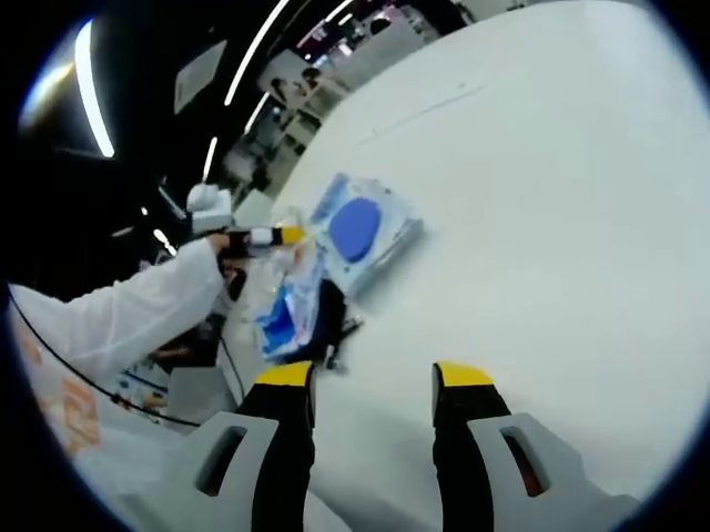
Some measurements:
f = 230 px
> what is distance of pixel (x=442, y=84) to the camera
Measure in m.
Around 0.327m.
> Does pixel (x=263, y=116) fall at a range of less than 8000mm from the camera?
Yep.
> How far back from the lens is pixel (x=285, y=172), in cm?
Close to 408.5cm.
